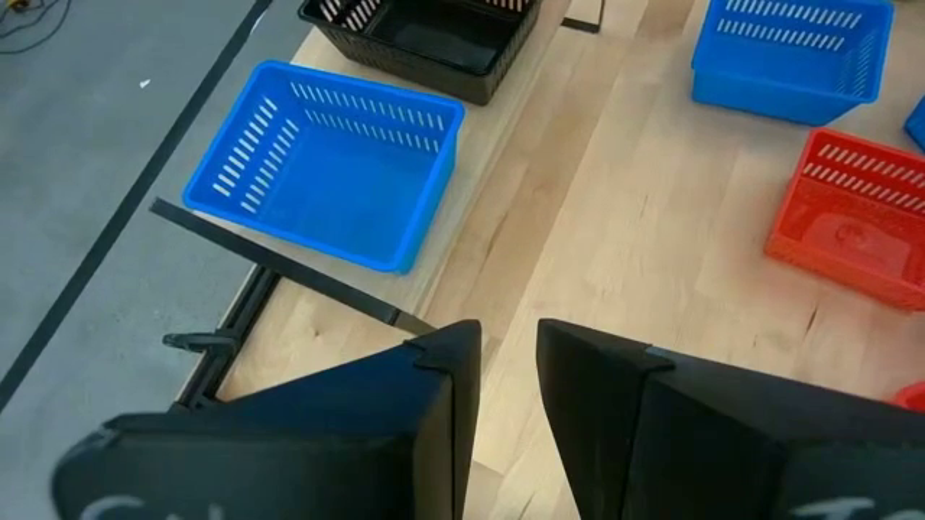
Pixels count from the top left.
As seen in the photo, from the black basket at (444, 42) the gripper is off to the right.
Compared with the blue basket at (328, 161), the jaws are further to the right in the image.
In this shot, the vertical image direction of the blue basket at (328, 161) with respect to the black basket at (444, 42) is down.
